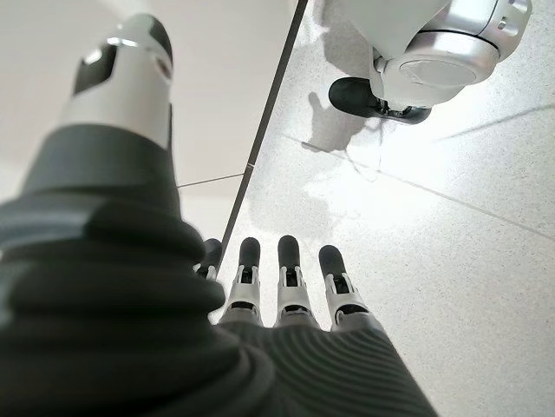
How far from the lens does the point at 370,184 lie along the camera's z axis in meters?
0.572

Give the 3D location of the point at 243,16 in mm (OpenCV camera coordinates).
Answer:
(-23, -247, 390)

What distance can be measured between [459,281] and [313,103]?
1.491 ft

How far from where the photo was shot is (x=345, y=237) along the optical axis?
610 mm

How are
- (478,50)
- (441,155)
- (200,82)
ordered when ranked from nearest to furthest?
(478,50)
(200,82)
(441,155)

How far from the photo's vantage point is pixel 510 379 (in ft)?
1.782

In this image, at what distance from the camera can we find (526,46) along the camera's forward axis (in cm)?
44.8

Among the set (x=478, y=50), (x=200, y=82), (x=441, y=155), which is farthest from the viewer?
(x=441, y=155)

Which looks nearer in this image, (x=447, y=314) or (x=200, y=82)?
(x=200, y=82)

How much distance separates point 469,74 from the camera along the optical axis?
217 millimetres

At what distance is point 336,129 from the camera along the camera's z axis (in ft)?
1.888

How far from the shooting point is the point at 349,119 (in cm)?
56.3

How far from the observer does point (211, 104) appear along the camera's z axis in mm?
403

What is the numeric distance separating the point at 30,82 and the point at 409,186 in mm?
582

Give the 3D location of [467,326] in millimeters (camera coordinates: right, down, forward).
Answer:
(412, 264, 553)

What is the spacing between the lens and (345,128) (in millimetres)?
568

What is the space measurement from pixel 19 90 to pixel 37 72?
0.060ft

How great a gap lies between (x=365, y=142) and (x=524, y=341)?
1.557ft

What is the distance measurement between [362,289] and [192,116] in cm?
51.5

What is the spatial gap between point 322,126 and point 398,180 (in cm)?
18.9

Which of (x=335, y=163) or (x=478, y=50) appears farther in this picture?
(x=335, y=163)

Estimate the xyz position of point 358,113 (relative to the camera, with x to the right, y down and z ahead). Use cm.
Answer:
(19.5, -15.6, 53.9)

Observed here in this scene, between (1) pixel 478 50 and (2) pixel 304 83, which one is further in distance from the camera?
(2) pixel 304 83
